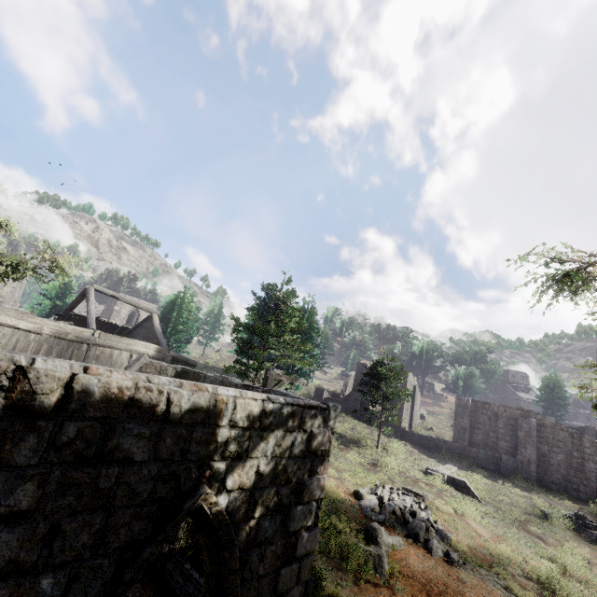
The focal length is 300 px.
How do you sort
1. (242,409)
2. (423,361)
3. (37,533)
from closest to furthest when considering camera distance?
(37,533) → (242,409) → (423,361)

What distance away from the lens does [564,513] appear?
18750mm

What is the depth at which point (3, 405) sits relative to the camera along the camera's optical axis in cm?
240

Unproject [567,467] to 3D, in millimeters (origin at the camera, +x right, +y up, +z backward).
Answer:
(21750, -13683, -24125)

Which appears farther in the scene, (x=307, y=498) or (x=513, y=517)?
(x=513, y=517)

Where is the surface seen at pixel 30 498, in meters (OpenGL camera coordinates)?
(-2.27, -1.69, -2.52)

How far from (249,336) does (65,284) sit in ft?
65.8

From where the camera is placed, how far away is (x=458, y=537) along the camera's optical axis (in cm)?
1338

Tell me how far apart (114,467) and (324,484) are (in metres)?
4.04

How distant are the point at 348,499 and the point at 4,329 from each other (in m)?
18.0

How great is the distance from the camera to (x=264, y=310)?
21.4 metres

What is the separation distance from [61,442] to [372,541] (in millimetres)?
11290

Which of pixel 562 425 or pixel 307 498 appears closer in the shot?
pixel 307 498

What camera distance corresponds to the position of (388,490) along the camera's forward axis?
15.7 m

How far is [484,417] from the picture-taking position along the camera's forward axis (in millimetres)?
28297

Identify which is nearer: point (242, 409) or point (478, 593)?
point (242, 409)

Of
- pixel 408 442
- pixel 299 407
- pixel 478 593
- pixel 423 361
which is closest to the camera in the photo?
pixel 299 407

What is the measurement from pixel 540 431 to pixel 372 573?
2532 cm

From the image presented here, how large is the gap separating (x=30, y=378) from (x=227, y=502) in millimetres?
2903

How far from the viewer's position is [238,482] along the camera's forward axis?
4.21 meters

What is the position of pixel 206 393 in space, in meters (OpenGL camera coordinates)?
(-1.18, -1.22, -3.83)

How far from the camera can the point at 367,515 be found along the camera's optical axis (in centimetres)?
1212

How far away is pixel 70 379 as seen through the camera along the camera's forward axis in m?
2.74
